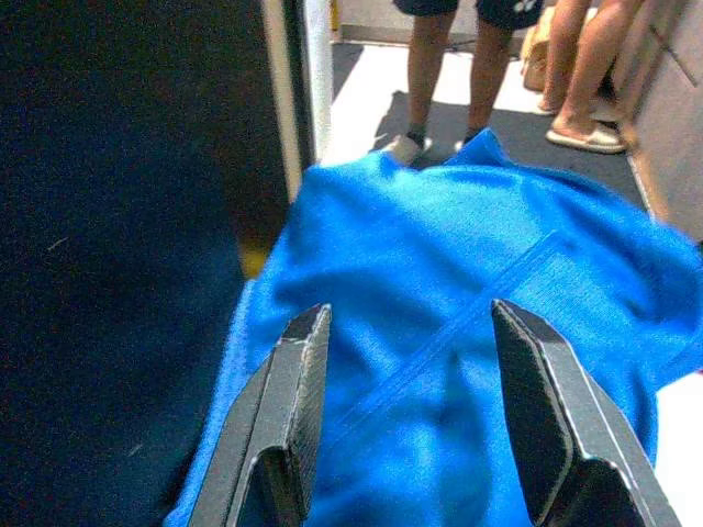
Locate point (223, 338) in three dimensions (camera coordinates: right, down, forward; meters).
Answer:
(-0.063, 0.036, 0.219)

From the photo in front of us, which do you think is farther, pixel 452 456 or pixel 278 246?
pixel 278 246

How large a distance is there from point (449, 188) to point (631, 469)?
0.113 m

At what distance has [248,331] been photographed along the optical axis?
0.215 m

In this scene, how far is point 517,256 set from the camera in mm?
139

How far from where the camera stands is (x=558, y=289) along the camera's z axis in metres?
0.137

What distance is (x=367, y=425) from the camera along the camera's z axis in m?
0.136

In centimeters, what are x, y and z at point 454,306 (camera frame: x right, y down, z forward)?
(3.2, 1.3, 14.0)

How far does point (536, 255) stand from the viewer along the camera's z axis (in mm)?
140

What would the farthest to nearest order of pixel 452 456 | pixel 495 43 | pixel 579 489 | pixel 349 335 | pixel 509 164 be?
pixel 495 43, pixel 509 164, pixel 349 335, pixel 452 456, pixel 579 489

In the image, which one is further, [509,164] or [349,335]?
[509,164]

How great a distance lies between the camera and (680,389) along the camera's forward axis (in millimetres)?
170

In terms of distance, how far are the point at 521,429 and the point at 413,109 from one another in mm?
1240

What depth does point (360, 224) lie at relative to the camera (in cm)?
17.3

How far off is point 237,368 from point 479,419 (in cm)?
12.3

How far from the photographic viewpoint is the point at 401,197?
0.542ft

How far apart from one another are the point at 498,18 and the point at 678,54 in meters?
0.561

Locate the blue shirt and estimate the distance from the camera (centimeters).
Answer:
(439, 306), 14.1 centimeters
